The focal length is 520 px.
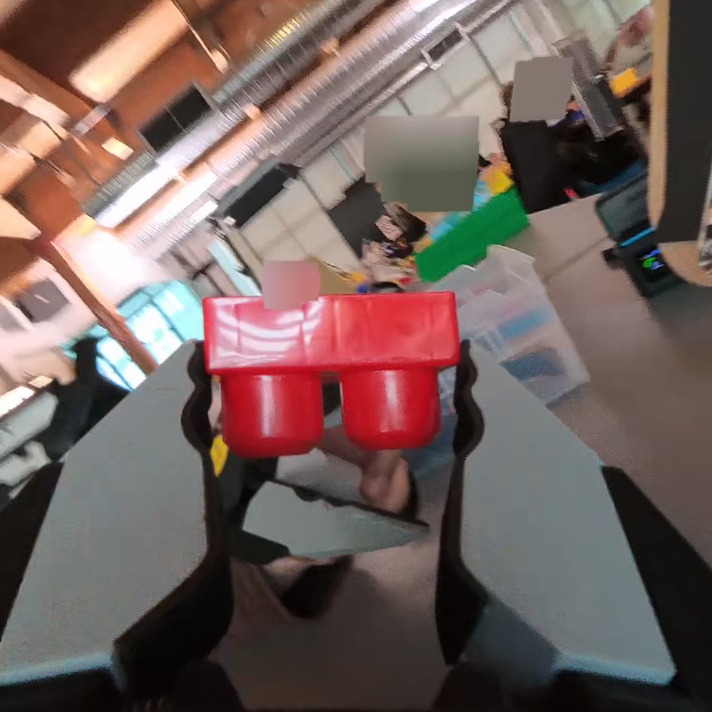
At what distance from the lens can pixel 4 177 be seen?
455.5 centimetres

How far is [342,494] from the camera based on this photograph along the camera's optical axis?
0.273 m

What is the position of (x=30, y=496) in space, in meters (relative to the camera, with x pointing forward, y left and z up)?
(0.080, 0.052, -0.023)

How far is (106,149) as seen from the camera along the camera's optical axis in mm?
4794

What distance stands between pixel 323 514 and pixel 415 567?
14.4cm

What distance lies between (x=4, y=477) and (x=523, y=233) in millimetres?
1161

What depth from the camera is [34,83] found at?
3657 millimetres

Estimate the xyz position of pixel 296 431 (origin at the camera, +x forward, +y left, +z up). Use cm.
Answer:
(12.9, 1.5, -2.0)

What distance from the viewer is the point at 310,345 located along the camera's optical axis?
0.416ft

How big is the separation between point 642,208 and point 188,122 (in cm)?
459.0

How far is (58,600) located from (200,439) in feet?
0.156

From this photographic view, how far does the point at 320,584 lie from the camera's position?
36.8cm

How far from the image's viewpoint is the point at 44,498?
0.079m

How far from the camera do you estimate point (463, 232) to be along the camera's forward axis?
4.240 feet

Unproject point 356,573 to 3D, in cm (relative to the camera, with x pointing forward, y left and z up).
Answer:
(36.4, 0.0, -15.8)

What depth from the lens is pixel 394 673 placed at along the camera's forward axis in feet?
0.828
